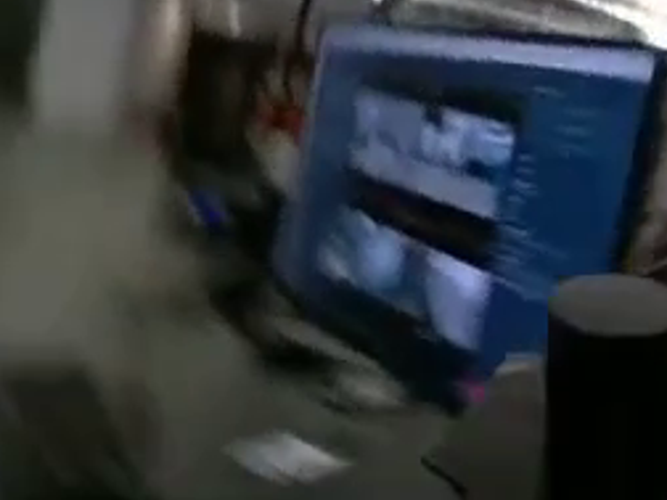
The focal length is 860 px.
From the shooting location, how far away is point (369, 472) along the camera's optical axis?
104.3 centimetres

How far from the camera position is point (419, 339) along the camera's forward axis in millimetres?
1029

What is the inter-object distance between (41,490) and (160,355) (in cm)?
36.7

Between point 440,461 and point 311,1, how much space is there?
198.59 inches

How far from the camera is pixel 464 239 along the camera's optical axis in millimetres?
949

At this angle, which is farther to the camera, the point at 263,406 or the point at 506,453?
the point at 263,406

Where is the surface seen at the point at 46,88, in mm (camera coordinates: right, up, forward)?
(-1540, 899, 5194)

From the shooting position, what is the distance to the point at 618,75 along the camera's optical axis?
73.2 centimetres

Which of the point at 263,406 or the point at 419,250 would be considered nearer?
the point at 419,250

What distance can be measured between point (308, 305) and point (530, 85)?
1.885 ft

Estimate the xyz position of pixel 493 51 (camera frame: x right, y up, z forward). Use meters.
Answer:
(0.175, 0.216, 0.913)

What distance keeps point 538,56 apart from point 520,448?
0.814 m

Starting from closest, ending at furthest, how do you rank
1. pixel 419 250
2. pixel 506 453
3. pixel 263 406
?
pixel 506 453, pixel 419 250, pixel 263 406

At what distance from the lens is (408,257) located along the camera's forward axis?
3.485ft

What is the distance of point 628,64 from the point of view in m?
0.718

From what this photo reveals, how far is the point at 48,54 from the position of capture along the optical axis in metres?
5.130

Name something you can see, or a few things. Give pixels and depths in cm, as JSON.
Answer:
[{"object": "lit monitor", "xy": [461, 231], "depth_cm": 95.5}]

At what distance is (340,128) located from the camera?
124.4cm
